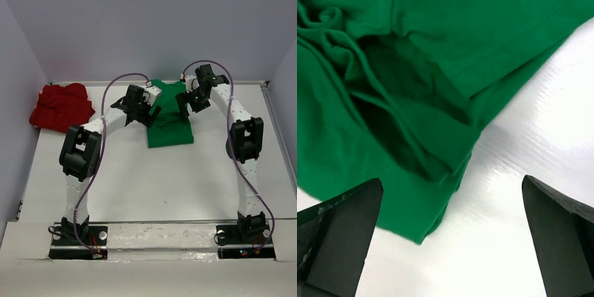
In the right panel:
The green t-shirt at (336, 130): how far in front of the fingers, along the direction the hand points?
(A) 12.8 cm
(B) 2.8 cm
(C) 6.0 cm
(C)
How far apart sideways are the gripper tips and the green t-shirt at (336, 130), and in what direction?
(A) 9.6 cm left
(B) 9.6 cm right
(A)
